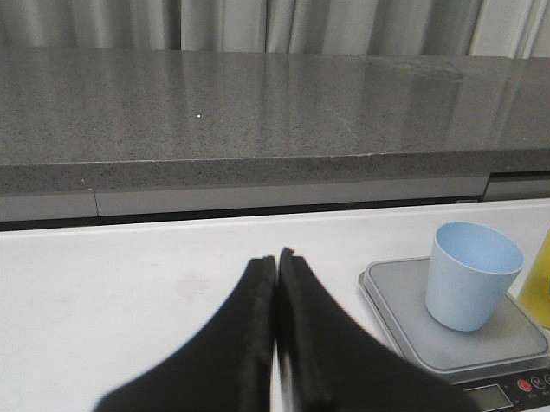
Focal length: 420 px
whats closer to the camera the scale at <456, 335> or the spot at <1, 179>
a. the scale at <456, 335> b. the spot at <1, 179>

a. the scale at <456, 335>

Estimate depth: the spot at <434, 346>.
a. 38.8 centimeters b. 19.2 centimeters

a. 38.8 centimeters

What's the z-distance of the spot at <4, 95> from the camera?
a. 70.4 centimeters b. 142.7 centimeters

a. 70.4 centimeters

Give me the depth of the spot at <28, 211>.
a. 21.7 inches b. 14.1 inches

a. 21.7 inches

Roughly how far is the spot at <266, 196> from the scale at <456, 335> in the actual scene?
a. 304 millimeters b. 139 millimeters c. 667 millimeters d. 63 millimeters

a. 304 millimeters

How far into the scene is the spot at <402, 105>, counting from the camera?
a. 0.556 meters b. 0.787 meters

b. 0.787 meters

